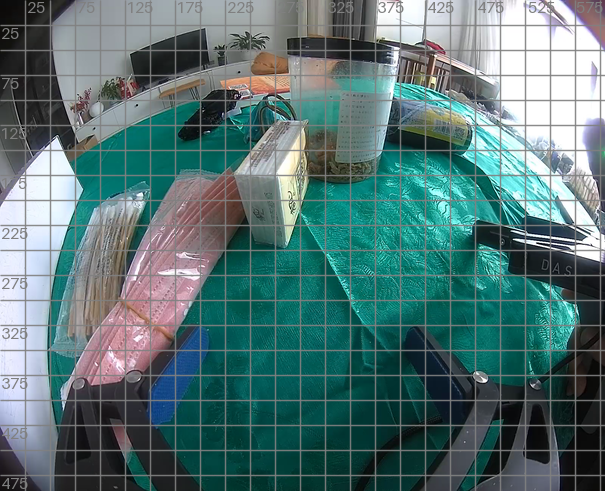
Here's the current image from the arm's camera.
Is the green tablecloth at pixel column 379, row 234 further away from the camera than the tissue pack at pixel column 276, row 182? Yes.
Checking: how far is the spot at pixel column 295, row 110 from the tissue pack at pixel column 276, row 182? 93 mm.
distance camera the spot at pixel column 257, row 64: 1450 mm.
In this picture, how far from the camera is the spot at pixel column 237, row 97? 279 mm.
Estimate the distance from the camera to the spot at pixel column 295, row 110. 153 mm.
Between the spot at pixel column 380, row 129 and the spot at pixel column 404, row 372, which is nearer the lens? The spot at pixel column 404, row 372.
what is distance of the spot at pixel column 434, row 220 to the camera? 159 mm.
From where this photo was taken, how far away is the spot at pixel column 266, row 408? 90 mm.
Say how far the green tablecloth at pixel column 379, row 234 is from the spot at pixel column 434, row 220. 53 mm.
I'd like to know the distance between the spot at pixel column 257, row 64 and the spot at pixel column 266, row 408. 2249 mm.
